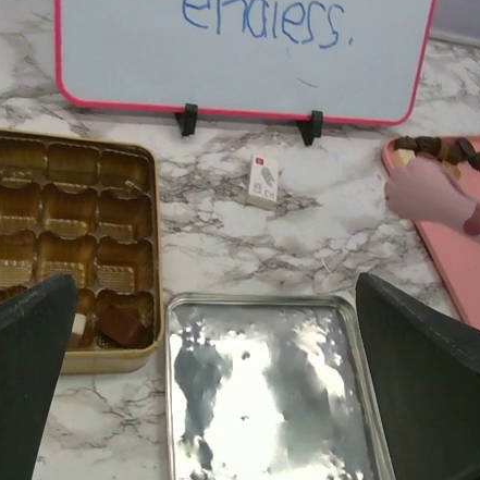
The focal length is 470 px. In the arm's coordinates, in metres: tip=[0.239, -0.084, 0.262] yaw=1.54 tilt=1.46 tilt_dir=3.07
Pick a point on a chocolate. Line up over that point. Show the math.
Chocolate: pixel (119, 324)
Where the gripper would land: (118, 426)
Error right in the image ≈ -0.012 m
Error up in the image ≈ 0.064 m
Image right, in the arm's axes = (cos(yaw), sin(yaw)) = (cos(1.54), sin(1.54)) = (0.031, 1.000)
Image up, in the arm's axes = (-sin(yaw), cos(yaw)) = (-1.000, 0.031)
Move = error right · image right + error up · image up = -0.012 · (0.031, 1.000) + 0.064 · (-1.000, 0.031) = (-0.064, -0.010) m
New position = tip + move = (0.239, -0.084) + (-0.064, -0.010) = (0.175, -0.094) m
Distance to move = √((-0.064)² + (-0.010)²) = 0.065 m
Lined up before moving (within 0.02 m)? 0.065 ≥ 0.02, so no
